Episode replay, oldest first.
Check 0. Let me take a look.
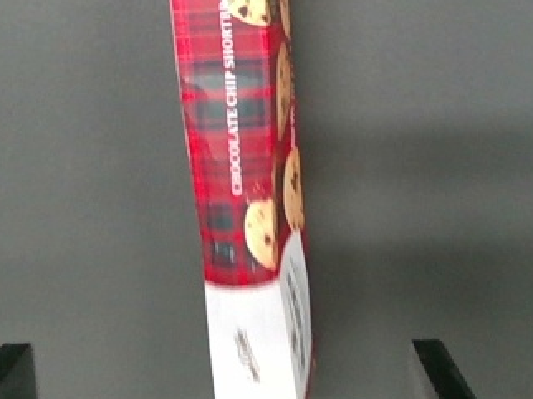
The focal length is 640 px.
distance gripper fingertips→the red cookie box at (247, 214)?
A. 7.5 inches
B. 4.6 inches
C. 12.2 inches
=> B. 4.6 inches
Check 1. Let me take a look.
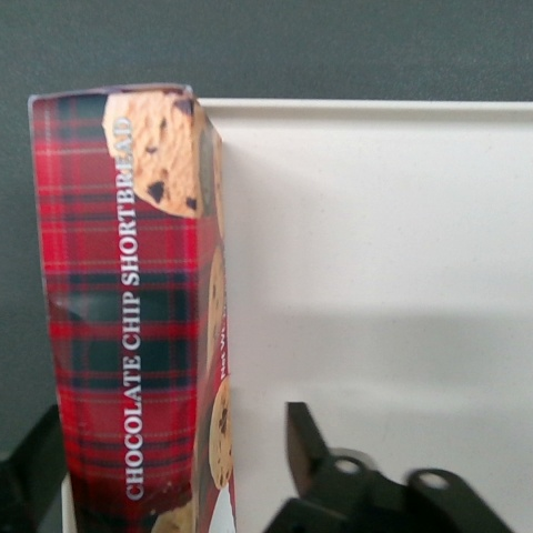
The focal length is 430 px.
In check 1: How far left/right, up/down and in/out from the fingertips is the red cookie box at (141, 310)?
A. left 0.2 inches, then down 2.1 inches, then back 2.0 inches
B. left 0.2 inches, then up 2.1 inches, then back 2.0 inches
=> B. left 0.2 inches, then up 2.1 inches, then back 2.0 inches
